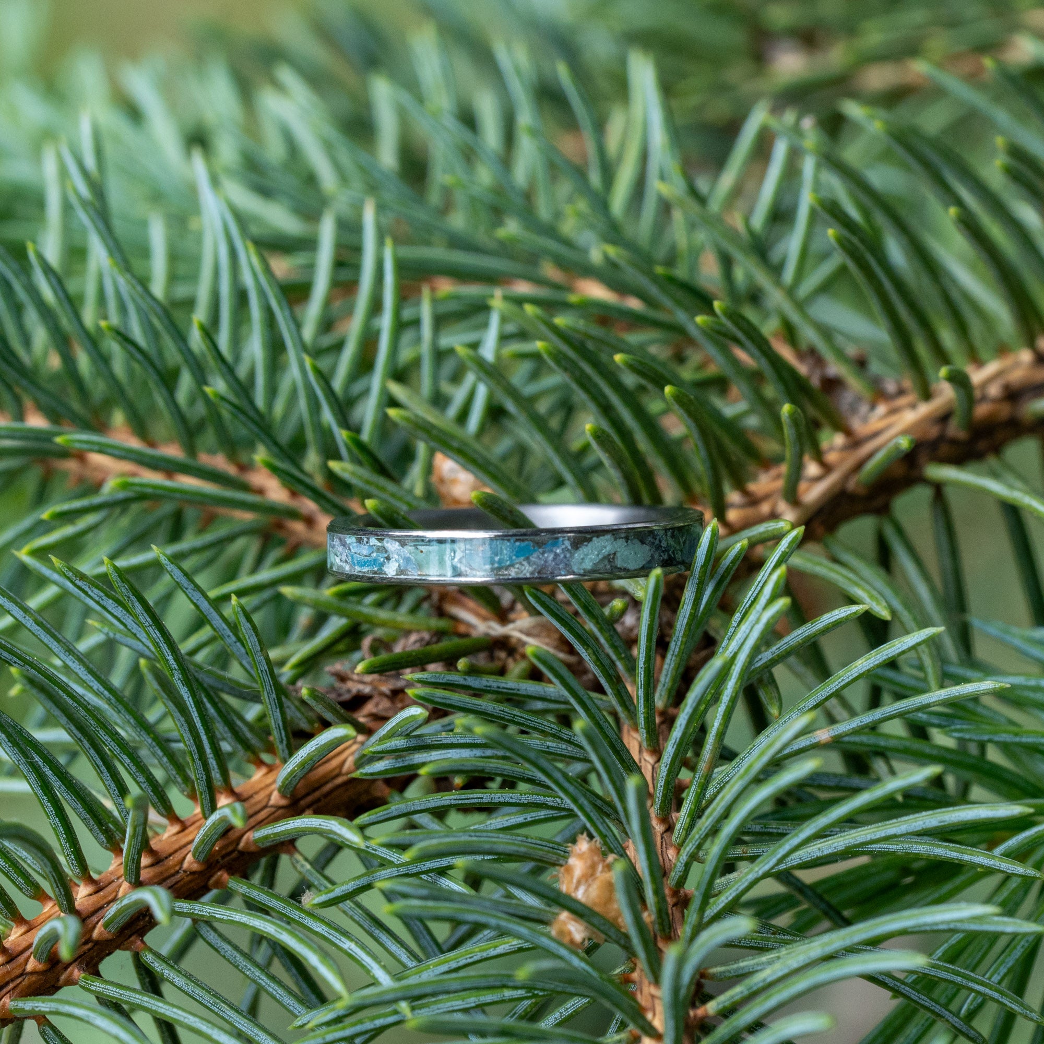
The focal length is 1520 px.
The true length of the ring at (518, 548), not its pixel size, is 2.1 cm.
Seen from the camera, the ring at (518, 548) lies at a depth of 8.5 cm.
